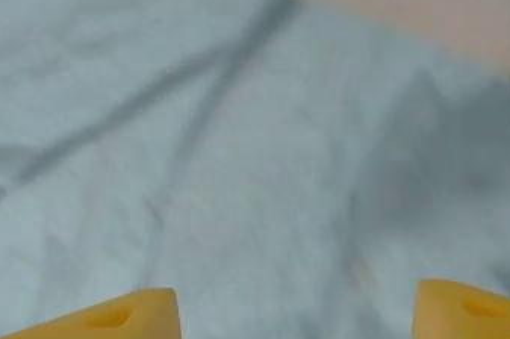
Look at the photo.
Prompt: The t-shirt at (258, 164), left of the hand or right of it? Return JSON.
Response: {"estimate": "left"}

Prompt: Does the TCP fall short of the t-shirt at (258, 164) after 300 mm along its heading? Return JSON.
Response: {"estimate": false}

